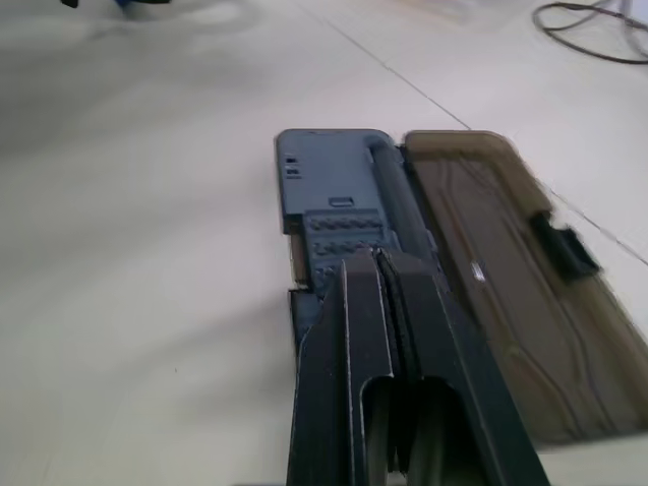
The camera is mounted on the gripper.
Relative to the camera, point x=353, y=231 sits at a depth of 20.2 cm.
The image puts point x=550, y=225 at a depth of 23.9 cm.
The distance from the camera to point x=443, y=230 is 22.5 cm.
